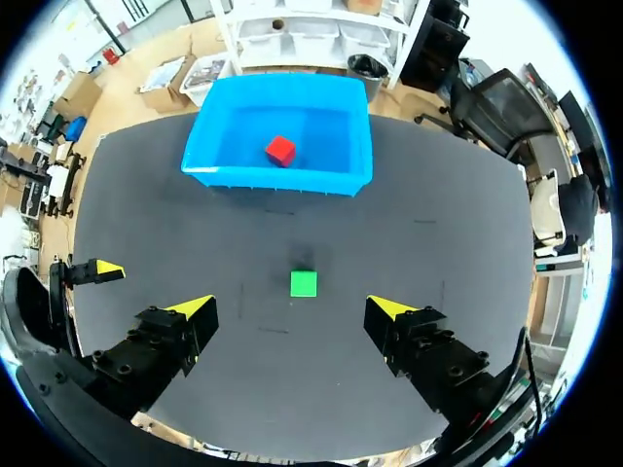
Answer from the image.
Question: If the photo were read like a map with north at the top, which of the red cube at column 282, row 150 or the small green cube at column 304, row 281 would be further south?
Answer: the small green cube

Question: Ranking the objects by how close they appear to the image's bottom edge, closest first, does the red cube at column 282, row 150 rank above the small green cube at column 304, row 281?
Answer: no

